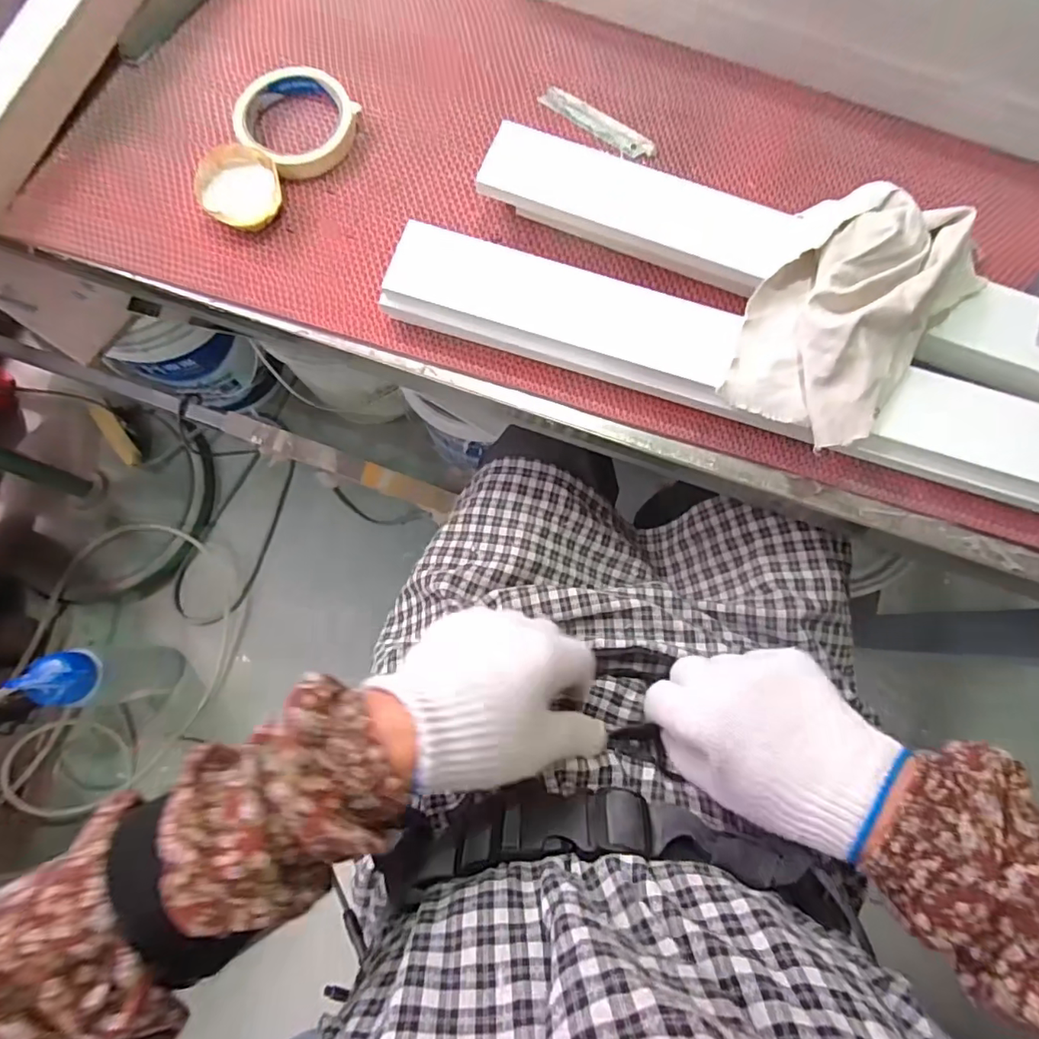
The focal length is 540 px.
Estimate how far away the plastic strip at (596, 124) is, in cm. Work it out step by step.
Endpoints: (543, 93), (652, 158)
Physical span ≈ 10.9 cm
Apparent span = sqrt((652 - 543)^2 + (158 - 93)^2) = 127 px
Depth = focal length * physical span / apparent span = 540 * 10.9 / 127 = 46.3 cm
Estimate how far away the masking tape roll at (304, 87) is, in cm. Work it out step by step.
Endpoints: (232, 121), (358, 121)
Physical span ≈ 10.4 cm
Apparent span = 358 - 232 = 126 px
Depth = focal length * physical span / apparent span = 540 * 10.4 / 126 = 44.6 cm
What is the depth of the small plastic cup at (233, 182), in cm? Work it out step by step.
Endpoints: (193, 187), (282, 187)
Physical span ≈ 7.1 cm
Apparent span = 282 - 193 = 89 px
Depth = focal length * physical span / apparent span = 540 * 7.1 / 89 = 43.1 cm
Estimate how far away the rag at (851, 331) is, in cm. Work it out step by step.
Endpoints: (963, 206), (815, 450)
Physical span ≈ 19.5 cm
Apparent span = sqrt((963 - 815)^2 + (450 - 206)^2) = 285 px
Depth = focal length * physical span / apparent span = 540 * 19.5 / 285 = 36.9 cm
